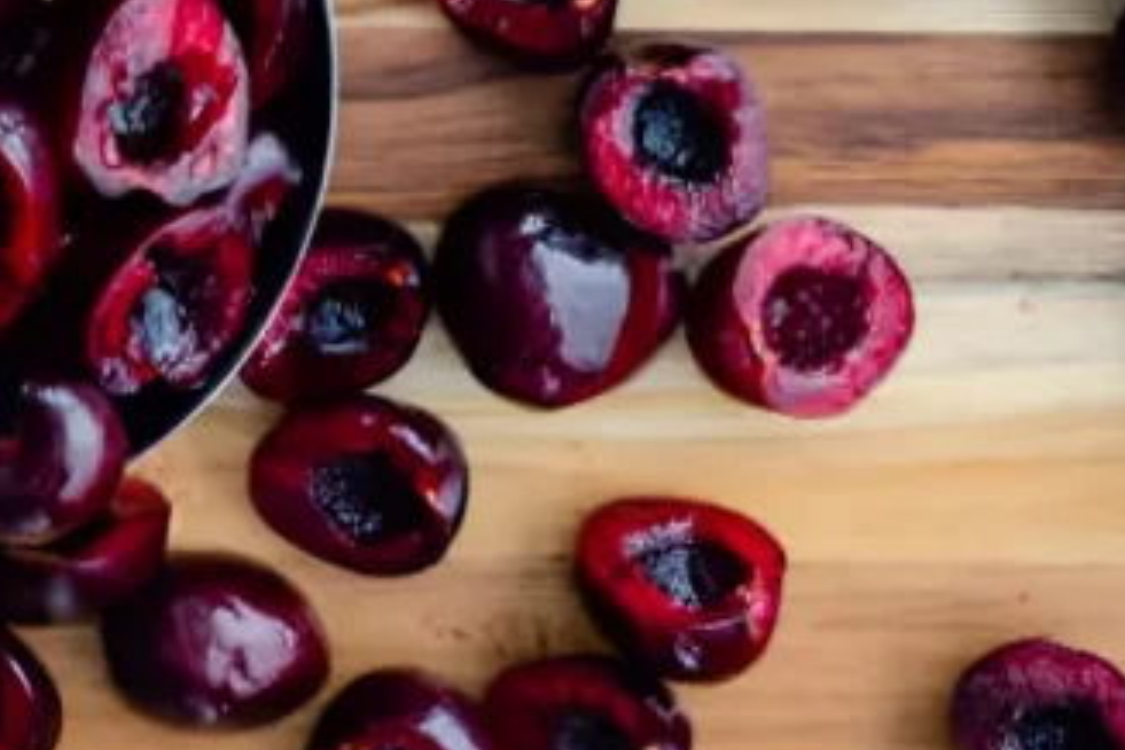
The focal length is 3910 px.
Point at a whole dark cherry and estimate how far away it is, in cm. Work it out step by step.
Location: (552, 294)
Endpoints: (435, 256), (669, 335)
Size in pixels = sqrt((669 - 435)^2 + (335 - 256)^2) = 247 px
True size: about 2.7 cm
Depth = focal length * true size / size in pixels = 3910 * 2.7 / 247 = 42.7 cm
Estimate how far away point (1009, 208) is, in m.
0.449
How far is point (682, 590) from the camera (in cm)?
44.2
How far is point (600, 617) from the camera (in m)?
0.447
